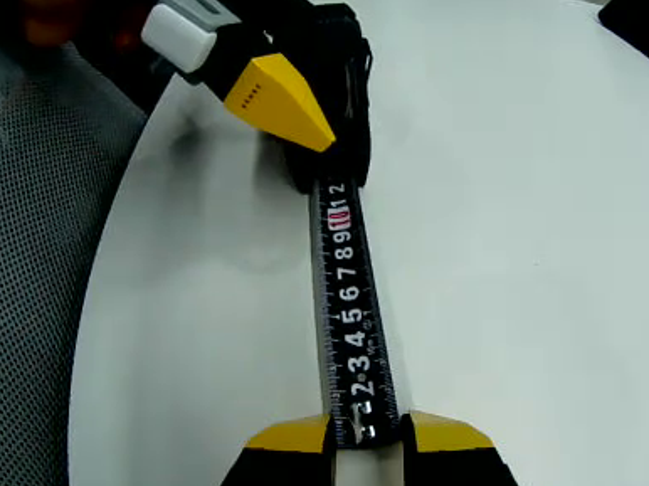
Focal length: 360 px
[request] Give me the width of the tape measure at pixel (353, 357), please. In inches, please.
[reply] 0.9 in
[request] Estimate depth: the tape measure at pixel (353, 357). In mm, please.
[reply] 127 mm
